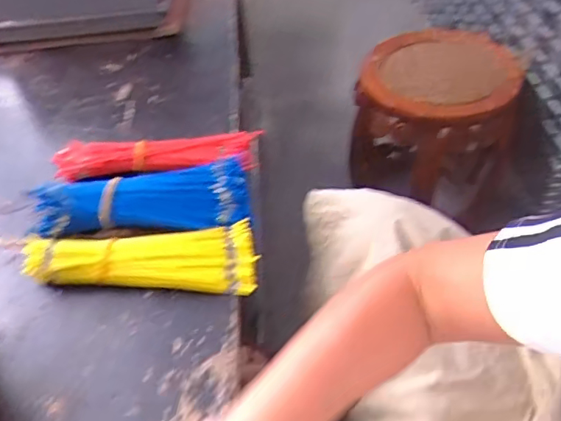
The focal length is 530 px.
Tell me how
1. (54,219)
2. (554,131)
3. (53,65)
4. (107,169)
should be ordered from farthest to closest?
(554,131) > (53,65) > (107,169) > (54,219)

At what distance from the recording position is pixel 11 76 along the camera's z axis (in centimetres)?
84.5

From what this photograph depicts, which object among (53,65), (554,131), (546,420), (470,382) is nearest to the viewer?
(546,420)

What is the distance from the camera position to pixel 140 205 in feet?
1.916

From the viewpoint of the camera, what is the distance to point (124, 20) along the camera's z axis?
88.3cm

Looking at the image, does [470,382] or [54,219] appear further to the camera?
[54,219]

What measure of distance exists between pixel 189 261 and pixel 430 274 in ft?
0.848

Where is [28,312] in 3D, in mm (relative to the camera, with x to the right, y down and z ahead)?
(-259, 105, 542)

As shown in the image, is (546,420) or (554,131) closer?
(546,420)

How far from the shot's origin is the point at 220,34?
916mm

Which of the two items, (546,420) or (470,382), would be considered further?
(470,382)

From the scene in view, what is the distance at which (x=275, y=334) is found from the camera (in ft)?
3.569

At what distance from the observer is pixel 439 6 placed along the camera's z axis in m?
1.448

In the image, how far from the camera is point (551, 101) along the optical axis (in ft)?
3.254

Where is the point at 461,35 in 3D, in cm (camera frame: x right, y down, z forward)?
(42.4, -41.0, 123.7)

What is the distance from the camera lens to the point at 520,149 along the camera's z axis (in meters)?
1.067

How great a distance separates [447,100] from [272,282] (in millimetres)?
507

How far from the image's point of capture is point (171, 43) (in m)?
0.881

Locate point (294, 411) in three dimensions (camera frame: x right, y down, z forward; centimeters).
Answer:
(0.9, 13.5, 35.5)

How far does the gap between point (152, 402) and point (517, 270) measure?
32.3cm

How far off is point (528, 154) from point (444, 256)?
0.799m

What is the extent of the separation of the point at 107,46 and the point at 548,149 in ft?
2.832

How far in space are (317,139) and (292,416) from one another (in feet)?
5.050
